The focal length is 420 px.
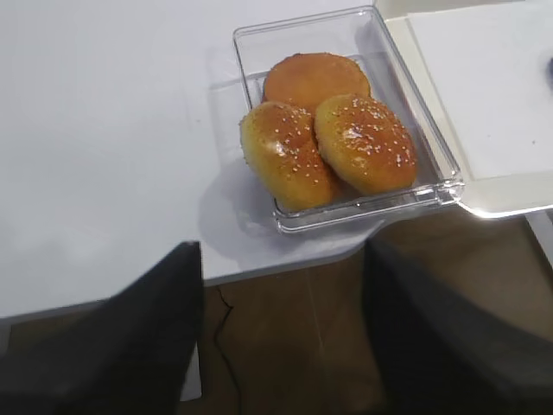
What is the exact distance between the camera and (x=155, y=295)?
0.086 metres

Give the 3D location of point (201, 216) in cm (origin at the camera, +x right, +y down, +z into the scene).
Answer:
(-6.2, 2.3, 34.7)

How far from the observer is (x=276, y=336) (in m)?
1.086

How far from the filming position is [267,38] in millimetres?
445

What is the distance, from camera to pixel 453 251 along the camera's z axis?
3.897 feet

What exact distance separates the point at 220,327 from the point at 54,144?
0.823 metres

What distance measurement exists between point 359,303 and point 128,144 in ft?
2.889

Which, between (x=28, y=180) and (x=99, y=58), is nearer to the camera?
(x=28, y=180)

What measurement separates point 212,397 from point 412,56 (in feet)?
3.043

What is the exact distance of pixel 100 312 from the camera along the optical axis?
0.080 meters

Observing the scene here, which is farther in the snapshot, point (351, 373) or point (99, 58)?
point (351, 373)

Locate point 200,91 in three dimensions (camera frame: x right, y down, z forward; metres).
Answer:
(-0.075, -0.094, 0.414)

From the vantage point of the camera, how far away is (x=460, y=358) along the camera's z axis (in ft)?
0.203

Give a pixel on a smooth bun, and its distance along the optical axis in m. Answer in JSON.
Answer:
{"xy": [315, 78], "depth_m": 0.366}

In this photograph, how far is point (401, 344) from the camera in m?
0.090

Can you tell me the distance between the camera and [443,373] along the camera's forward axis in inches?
2.66

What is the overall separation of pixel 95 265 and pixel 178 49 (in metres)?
0.236

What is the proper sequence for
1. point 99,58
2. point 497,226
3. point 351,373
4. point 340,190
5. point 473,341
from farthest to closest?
point 497,226 > point 351,373 > point 99,58 > point 340,190 > point 473,341
